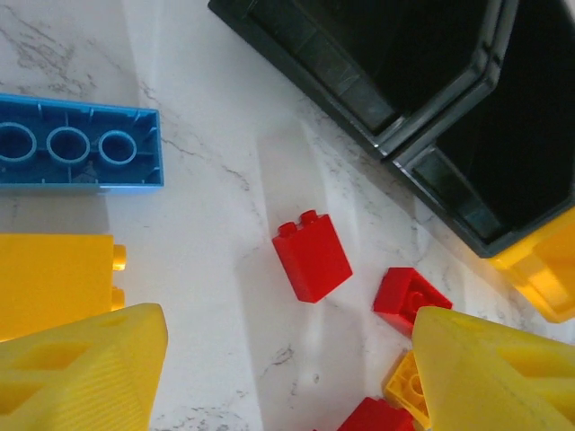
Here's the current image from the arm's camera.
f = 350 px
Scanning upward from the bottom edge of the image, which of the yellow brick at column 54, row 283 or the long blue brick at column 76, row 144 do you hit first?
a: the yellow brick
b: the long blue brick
a
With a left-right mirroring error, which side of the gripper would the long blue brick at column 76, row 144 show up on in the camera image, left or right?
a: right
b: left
a
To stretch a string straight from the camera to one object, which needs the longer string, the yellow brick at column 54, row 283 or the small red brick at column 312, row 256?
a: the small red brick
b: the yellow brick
a
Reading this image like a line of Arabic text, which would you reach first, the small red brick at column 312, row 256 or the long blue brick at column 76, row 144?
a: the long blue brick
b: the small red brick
b
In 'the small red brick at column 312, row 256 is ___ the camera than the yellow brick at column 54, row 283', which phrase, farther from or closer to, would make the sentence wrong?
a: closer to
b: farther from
a
